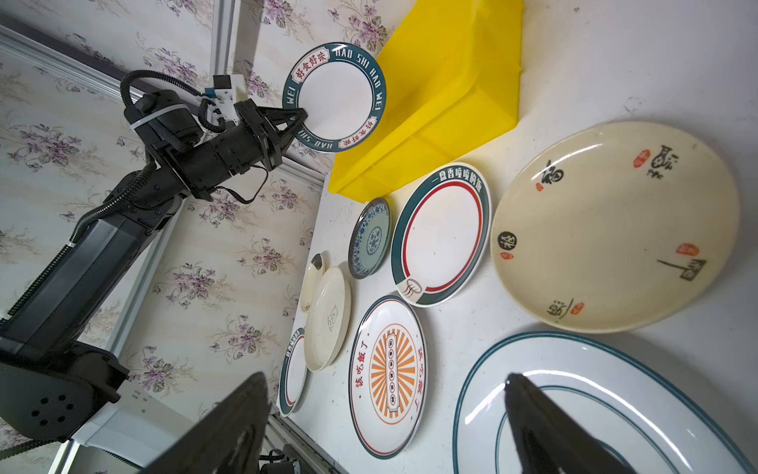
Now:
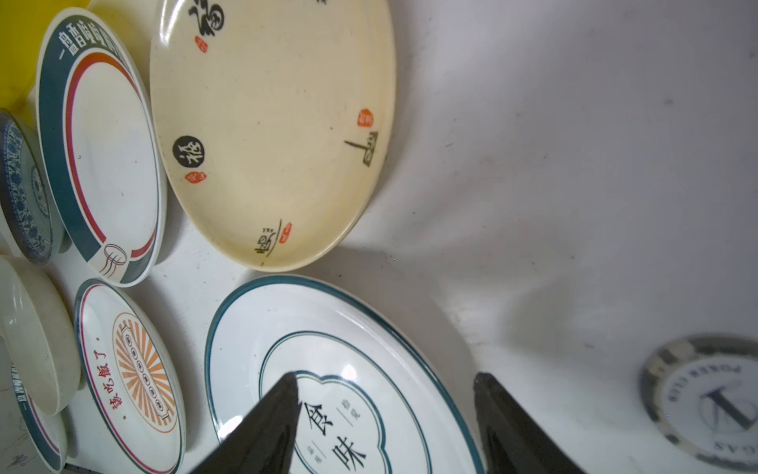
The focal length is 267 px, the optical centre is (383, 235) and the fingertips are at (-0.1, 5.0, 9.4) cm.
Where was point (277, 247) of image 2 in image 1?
[568, 315]
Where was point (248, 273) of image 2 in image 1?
[533, 324]
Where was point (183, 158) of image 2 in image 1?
[502, 243]
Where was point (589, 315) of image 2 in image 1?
out of view
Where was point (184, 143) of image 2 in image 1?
[505, 235]
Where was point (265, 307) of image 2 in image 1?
[541, 355]
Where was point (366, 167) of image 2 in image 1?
[686, 281]
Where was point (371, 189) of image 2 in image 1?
[692, 296]
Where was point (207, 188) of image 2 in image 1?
[512, 263]
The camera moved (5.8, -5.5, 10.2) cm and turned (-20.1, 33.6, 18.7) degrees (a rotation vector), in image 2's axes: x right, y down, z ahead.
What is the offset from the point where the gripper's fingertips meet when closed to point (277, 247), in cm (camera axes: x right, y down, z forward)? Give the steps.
In image 1: (568, 315)
Lens distortion: small
Corrected for the turn = (568, 315) rotated by (20.1, -33.6, -18.7) degrees = (387, 184)
Parallax in x = 387 - 277 = 110 px
Pixels from centre = 387 - 383 = 4 px
Depth = (focal length * move right - pixels from centre * move ahead) / parallax = (267 * 5.8 - 4 * 10.2) / 110 = (1548.6 - 40.8) / 110 = 1507.8 / 110 = 13.7 cm
Right of the camera = (x - centre x) * depth / focal length = (277 - 383) * 13.7 / 267 = -5.4 cm
Down from the camera = (y - centre y) * depth / focal length = (247 - 235) * 13.7 / 267 = 0.6 cm
From the fingertips = (right, down, depth) - fingertips = (-5.4, 0.6, 13.7) - (-0.1, 5.0, 9.4) = (-5.3, -4.4, 4.3) cm
Is that point where the fingertips would close? no
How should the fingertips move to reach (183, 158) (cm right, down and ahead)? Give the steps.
In image 1: (502, 243)
Lens distortion: small
Corrected for the turn = (502, 243) rotated by (20.1, -33.6, -18.7) degrees = (322, 135)
Parallax in x = 322 - 183 = 139 px
Pixels from centre = 322 - 383 = -61 px
Depth = (focal length * move right - pixels from centre * move ahead) / parallax = (267 * 5.8 - (-61) * 10.2) / 139 = (1548.6 - (-622.2)) / 139 = 2170.8 / 139 = 15.6 cm
Right of the camera ~ -11.8 cm
Down from the camera ~ -4.2 cm
From the fingertips = (right, down, depth) - fingertips = (-11.8, -4.2, 15.6) - (-0.1, 5.0, 9.4) = (-11.7, -9.2, 6.2) cm
Is that point where the fingertips would close? no
